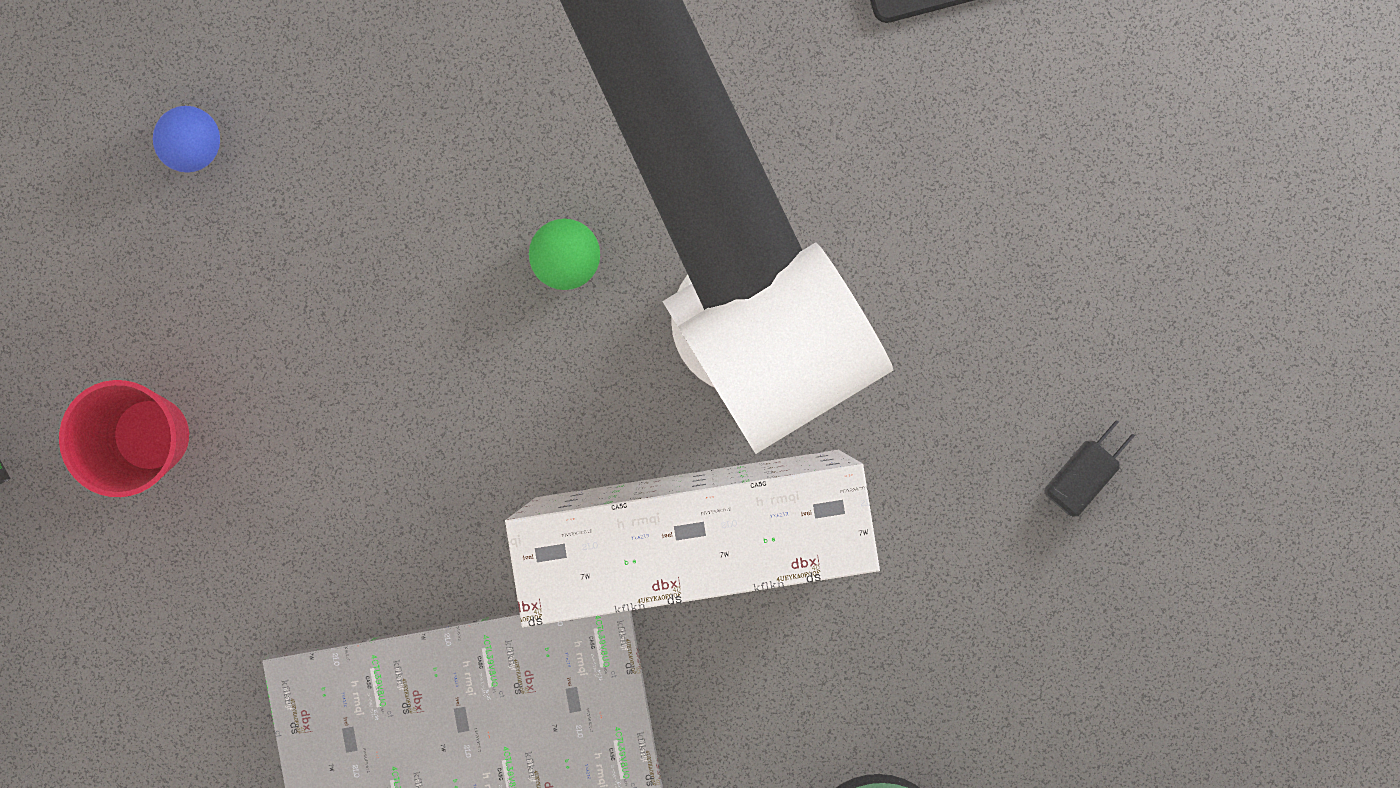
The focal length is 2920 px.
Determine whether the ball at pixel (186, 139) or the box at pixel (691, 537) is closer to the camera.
Pretty sure it's the box.
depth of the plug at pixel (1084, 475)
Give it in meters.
The camera is 1.75m from the plug at pixel (1084, 475).
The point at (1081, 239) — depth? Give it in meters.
Looks like 1.77m.
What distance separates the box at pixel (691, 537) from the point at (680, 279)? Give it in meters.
I get 0.31m.
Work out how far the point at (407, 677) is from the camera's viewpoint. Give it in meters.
Around 1.74m.
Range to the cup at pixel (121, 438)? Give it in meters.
Maybe 1.77m.
